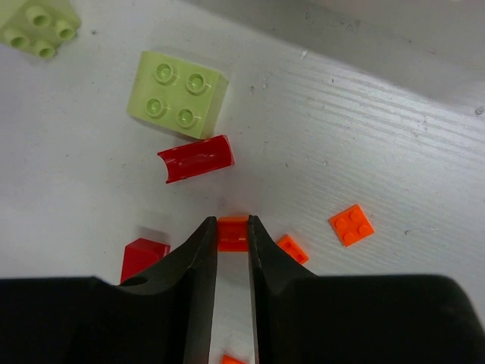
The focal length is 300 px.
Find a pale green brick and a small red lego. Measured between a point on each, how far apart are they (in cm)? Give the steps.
Pale green brick: pixel (177, 94), depth ≈ 13.8 cm
Small red lego: pixel (192, 159), depth ≈ 14.6 cm
Gap across the image ≈ 3.0 cm
Depth gap = 14.6 − 13.8 = 0.8 cm
Straight-line distance = √(gap across the image² + depth gap²) = √(3.0² + 0.8²) = 3.1 cm
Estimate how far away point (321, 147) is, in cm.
14.8
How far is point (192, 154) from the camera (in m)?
0.146
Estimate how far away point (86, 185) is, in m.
0.173
